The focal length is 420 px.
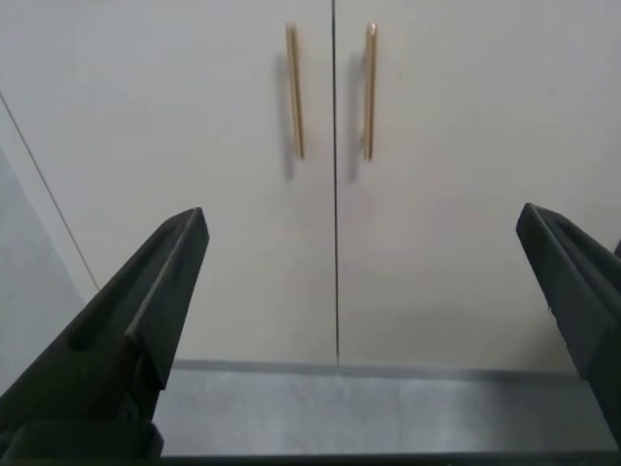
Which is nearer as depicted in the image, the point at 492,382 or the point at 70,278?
the point at 70,278

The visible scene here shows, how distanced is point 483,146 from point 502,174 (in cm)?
4.9

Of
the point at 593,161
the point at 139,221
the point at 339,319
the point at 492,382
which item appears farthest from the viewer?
the point at 492,382

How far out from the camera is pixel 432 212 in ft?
1.848

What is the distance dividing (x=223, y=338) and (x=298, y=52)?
51.1 cm

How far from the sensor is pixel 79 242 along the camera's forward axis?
2.113 feet

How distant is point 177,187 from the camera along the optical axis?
57.2 centimetres

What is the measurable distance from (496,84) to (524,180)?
136 millimetres

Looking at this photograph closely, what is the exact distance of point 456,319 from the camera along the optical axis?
68.7 cm

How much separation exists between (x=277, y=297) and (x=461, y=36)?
45.4cm

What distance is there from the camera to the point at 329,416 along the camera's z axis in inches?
32.19

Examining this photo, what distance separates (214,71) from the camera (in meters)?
0.474

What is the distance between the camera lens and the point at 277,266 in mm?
646

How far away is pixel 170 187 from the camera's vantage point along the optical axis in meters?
0.573

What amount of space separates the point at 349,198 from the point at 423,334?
30.8cm

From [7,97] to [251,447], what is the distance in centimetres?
66.9

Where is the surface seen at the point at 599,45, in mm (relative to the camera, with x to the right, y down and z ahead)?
(300, -195, 418)

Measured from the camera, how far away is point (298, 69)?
43.5cm

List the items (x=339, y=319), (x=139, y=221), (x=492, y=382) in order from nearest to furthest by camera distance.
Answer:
(x=139, y=221), (x=339, y=319), (x=492, y=382)

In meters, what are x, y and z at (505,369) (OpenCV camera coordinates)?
(0.365, 0.257, 0.762)

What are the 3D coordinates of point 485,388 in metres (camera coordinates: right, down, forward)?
(0.361, 0.322, 0.838)

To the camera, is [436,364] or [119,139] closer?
[119,139]

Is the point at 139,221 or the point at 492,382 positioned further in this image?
the point at 492,382
